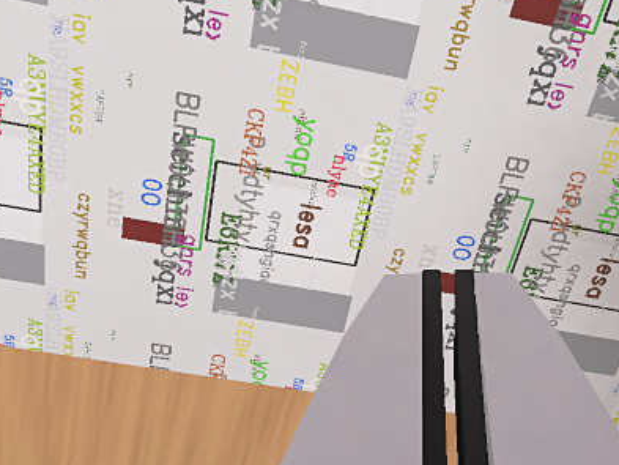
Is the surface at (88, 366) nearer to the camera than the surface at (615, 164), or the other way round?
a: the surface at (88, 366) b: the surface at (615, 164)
b: the surface at (615, 164)
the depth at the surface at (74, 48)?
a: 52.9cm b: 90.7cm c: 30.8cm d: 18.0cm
d: 18.0cm
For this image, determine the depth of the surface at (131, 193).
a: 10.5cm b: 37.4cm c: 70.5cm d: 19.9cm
d: 19.9cm
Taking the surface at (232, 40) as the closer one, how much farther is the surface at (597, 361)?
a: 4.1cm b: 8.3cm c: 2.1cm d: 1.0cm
a: 4.1cm
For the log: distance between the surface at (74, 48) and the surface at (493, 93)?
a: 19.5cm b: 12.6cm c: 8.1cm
c: 8.1cm
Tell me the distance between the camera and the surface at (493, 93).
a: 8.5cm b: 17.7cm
b: 17.7cm
